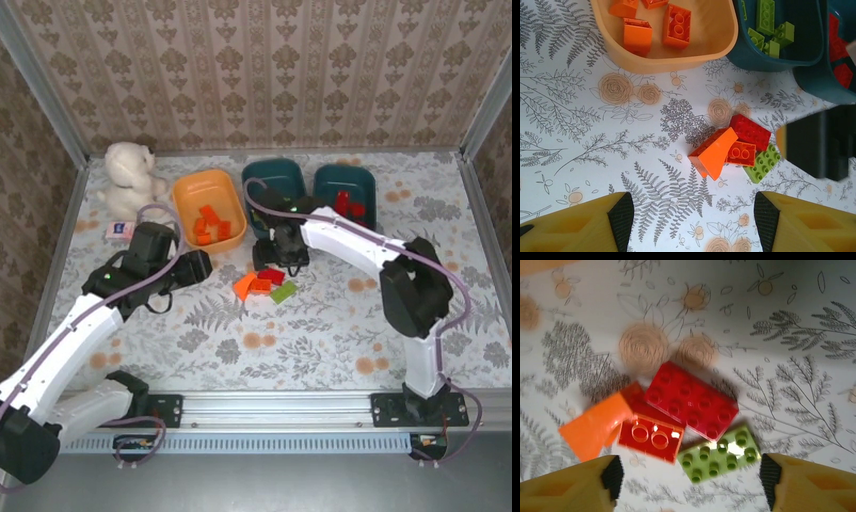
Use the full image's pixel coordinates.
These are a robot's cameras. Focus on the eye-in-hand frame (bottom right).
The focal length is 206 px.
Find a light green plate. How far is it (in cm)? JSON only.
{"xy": [720, 454], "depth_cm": 16.2}
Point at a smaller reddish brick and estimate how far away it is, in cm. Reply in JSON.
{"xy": [650, 438], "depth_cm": 15.7}
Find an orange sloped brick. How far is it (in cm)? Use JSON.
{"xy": [596, 428], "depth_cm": 14.8}
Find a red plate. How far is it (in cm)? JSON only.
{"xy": [692, 399], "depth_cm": 14.4}
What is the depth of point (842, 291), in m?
0.131
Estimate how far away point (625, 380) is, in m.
0.169
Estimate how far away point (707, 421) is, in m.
0.147
